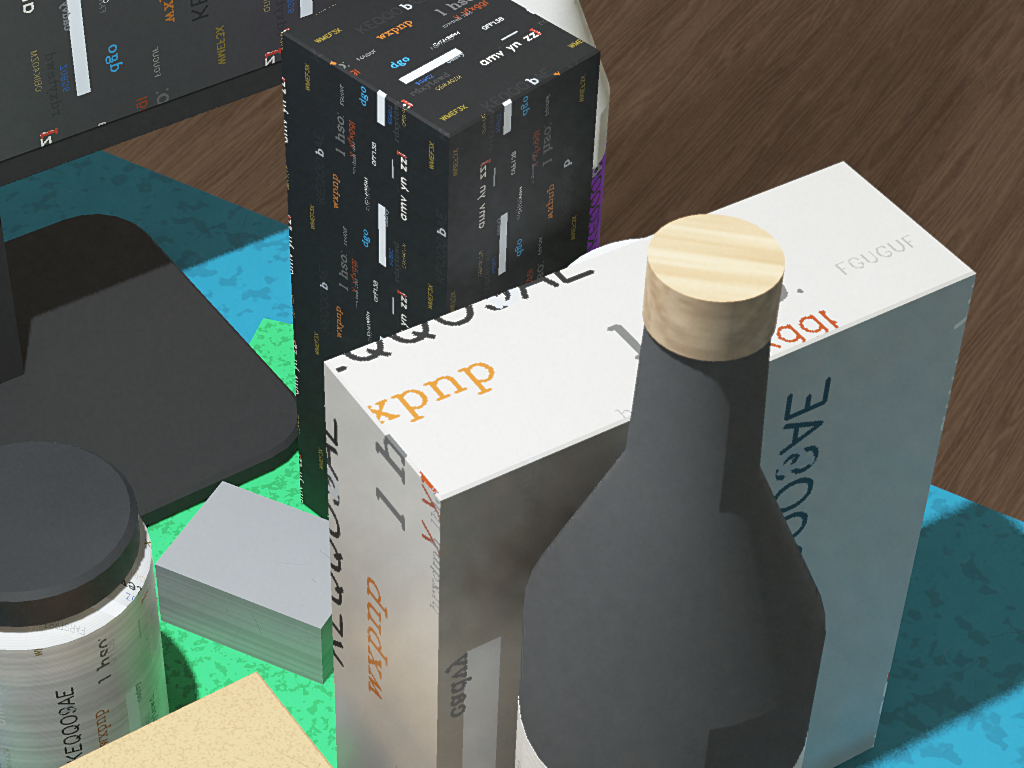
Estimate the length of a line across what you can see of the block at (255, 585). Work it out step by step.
Actual size ~ 5.4 cm
Endpoints: (231, 648), (288, 506)
Apparent size = sqrt((288 - 231)**2 + (648 - 506)**2) = 153 px
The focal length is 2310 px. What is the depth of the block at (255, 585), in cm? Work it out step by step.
Depth = focal length * actual size / apparent size = 2310 * 5.4 / 153 = 81.5 cm
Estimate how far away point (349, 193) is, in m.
0.737
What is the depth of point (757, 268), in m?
0.500
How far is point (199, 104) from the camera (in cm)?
85.6
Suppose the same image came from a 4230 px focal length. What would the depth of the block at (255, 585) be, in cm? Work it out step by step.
Depth = focal length * actual size / apparent size = 4230 * 5.4 / 153 = 149.3 cm
